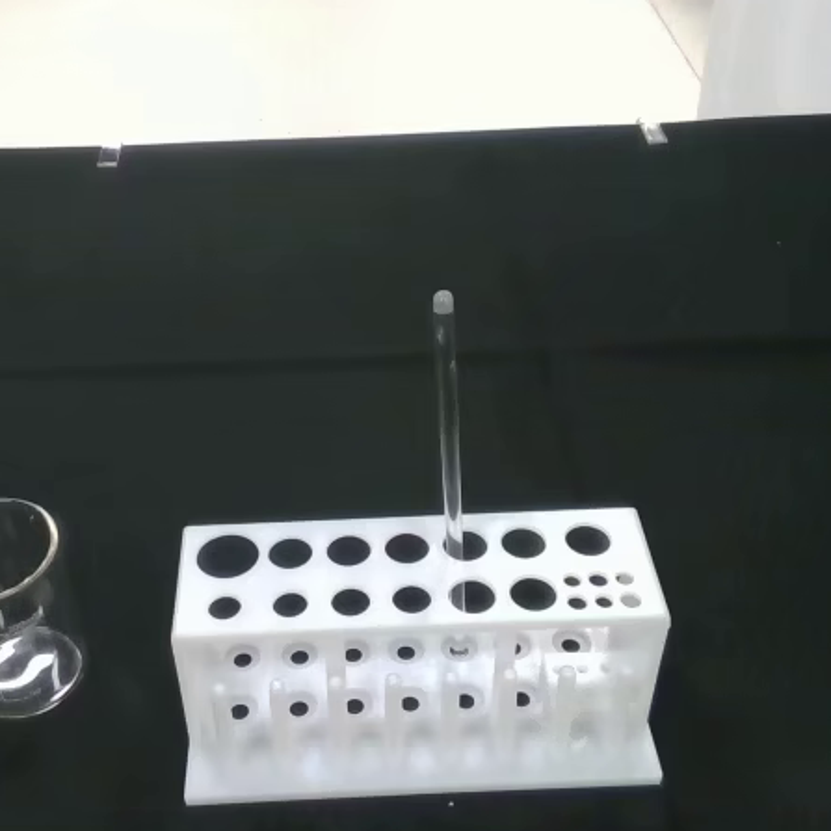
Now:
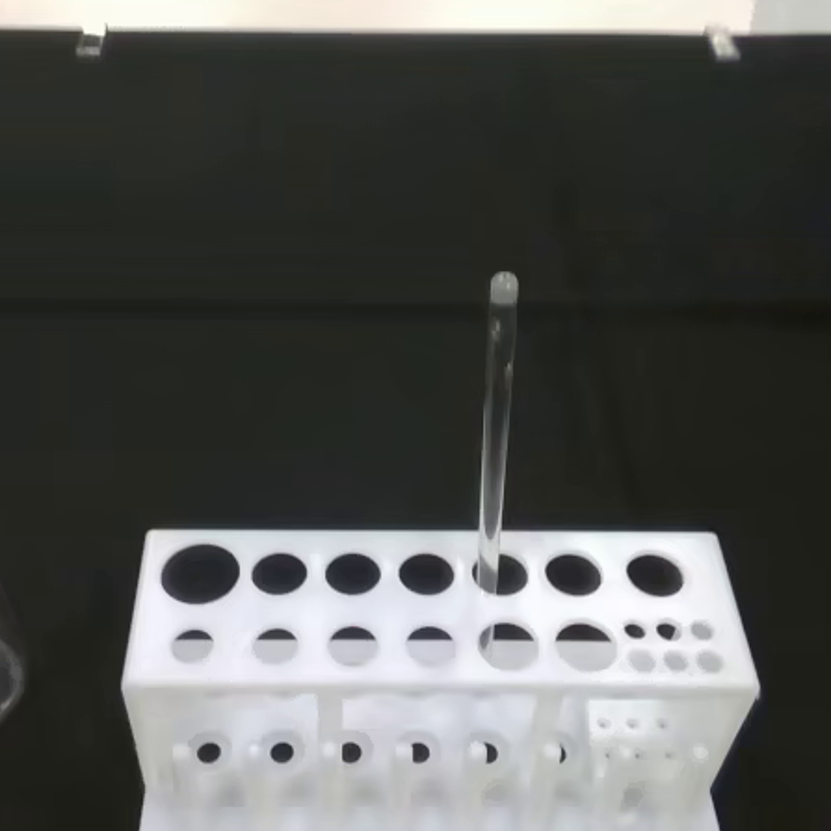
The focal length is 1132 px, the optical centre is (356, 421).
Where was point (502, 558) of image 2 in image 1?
[466, 533]
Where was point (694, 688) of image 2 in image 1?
[618, 619]
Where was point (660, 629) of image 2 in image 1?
[592, 579]
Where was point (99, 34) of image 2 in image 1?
[115, 149]
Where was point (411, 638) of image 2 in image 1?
[396, 595]
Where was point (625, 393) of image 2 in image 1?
[573, 418]
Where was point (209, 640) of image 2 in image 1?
[237, 603]
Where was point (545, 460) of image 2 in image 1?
[507, 474]
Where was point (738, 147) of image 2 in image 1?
[665, 217]
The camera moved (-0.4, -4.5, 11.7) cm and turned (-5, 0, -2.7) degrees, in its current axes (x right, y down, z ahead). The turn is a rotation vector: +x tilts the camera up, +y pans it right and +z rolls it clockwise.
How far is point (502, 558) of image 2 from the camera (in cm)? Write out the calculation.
In image 1: (466, 533)
Lens distortion: small
Corrected for the turn = (466, 533) rotated by (5, 0, 2.7) degrees = (462, 439)
Shift in y = 439 - 558 = -119 px
Pixels from centre = 439 - 421 = 18 px
Depth = (focal length * move down - pixels from centre * move ahead) / shift = (1132 * (-4.5) - 18 * 11.7) / (-119) = (-5094 - 210.6) / (-119) = -5304.6 / (-119) = 44.6 cm
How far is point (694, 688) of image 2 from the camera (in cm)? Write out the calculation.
In image 1: (618, 619)
Lens distortion: small
Corrected for the turn = (618, 619) rotated by (5, 0, 2.7) degrees = (608, 530)
Shift in y = 530 - 688 = -158 px
Pixels from centre = 530 - 421 = 109 px
Depth = (focal length * move down - pixels from centre * move ahead) / shift = (1132 * (-4.5) - 109 * 11.7) / (-158) = (-5094 - 1275.3) / (-158) = -6369.3 / (-158) = 40.3 cm
